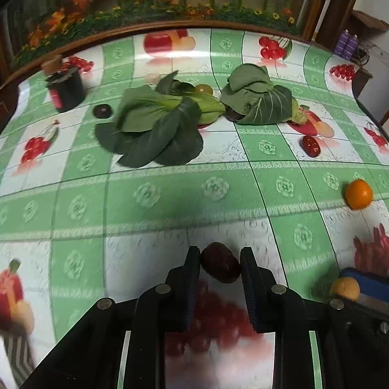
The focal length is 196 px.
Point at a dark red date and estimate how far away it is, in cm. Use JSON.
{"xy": [220, 267], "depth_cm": 11.0}
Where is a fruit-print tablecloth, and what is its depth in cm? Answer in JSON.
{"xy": [158, 197], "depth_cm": 15.8}
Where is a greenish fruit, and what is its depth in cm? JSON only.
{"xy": [204, 88], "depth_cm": 21.0}
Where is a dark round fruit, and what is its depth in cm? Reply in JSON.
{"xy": [102, 111], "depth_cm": 18.7}
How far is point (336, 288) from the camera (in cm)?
11.2
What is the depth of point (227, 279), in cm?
11.4
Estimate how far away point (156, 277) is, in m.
0.13
